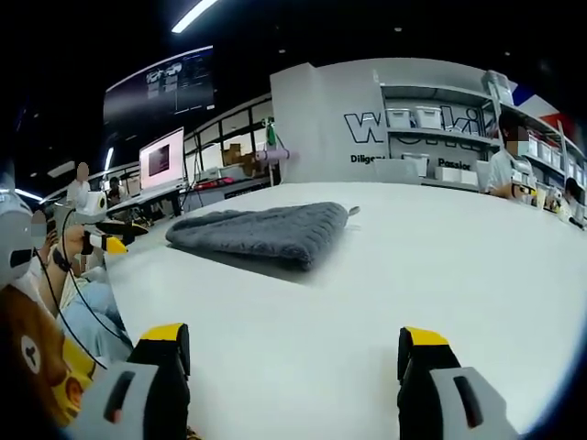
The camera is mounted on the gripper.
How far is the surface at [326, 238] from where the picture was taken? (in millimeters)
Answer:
254
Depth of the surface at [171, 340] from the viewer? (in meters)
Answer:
0.071
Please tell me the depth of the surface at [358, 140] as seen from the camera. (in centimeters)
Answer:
240.4
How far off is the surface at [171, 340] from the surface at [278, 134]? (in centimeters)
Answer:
314.2
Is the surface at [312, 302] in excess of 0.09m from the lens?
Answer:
Yes.
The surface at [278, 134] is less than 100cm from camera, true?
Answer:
No.
